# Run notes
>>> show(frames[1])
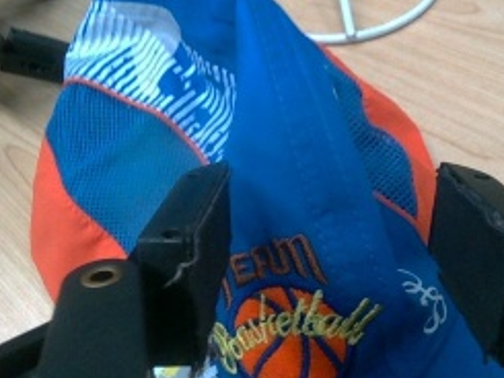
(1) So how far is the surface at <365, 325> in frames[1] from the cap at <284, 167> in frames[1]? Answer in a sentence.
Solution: The distance separating the surface at <365, 325> in frames[1] and the cap at <284, 167> in frames[1] is roughly 4.5 centimetres.
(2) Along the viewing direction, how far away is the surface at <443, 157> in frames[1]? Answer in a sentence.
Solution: The distance from the camera to the surface at <443, 157> in frames[1] is 20.3 centimetres.
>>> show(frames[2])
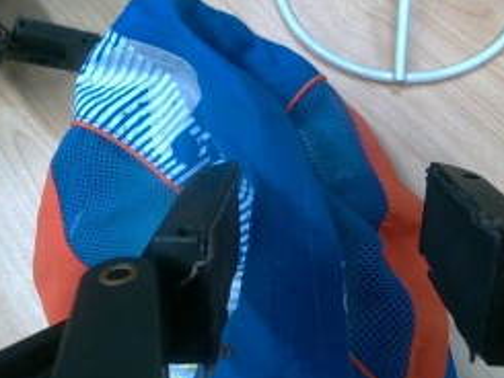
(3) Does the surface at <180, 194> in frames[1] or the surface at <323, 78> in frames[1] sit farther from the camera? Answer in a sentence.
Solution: Given the surface at <180, 194> in frames[1] and the surface at <323, 78> in frames[1], the farther one from the lens is the surface at <323, 78> in frames[1].
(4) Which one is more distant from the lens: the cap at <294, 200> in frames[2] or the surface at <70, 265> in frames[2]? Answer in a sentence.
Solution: Out of the cap at <294, 200> in frames[2] and the surface at <70, 265> in frames[2], the one further from the camera is the surface at <70, 265> in frames[2].
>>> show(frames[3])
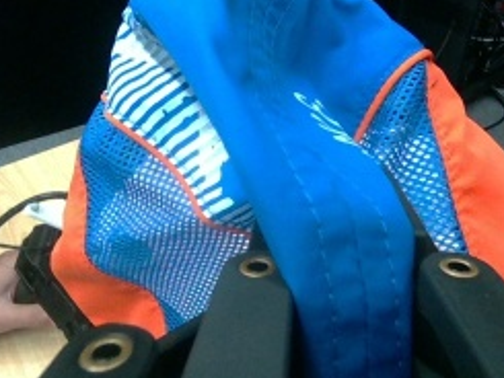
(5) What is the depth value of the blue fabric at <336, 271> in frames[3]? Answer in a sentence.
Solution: Along the camera's viewing axis, the blue fabric at <336, 271> in frames[3] is 7.1 centimetres out.
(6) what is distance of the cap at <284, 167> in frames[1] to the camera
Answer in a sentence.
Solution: Measured from the camera, the cap at <284, 167> in frames[1] is 11.4 centimetres away.
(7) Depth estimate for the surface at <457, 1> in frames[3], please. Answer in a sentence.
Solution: From where the picture was taken, the surface at <457, 1> in frames[3] is about 146.3 centimetres away.
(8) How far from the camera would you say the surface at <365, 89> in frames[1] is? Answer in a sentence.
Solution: As far as I can tell, the surface at <365, 89> in frames[1] is 18.2 centimetres from the camera.
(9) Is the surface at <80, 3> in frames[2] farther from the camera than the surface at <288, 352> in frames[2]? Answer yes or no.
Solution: Yes.
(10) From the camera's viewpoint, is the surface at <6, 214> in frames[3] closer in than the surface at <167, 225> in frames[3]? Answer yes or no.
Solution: No.
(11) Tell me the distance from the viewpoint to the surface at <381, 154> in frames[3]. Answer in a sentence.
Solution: The distance between the camera and the surface at <381, 154> in frames[3] comes out to 11.8 centimetres.
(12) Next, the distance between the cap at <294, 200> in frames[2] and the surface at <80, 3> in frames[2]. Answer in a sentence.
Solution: Taking depth into account, the cap at <294, 200> in frames[2] and the surface at <80, 3> in frames[2] are 20.6 centimetres apart.
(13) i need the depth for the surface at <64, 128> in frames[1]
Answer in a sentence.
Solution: The camera sees the surface at <64, 128> in frames[1] at a depth of 19.5 centimetres.
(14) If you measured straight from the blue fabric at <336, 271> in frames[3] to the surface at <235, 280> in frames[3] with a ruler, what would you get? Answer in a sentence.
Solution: The actual distance between the blue fabric at <336, 271> in frames[3] and the surface at <235, 280> in frames[3] is close to 1.6 centimetres.
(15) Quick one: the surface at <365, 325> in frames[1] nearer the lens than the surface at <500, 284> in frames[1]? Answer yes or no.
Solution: No.
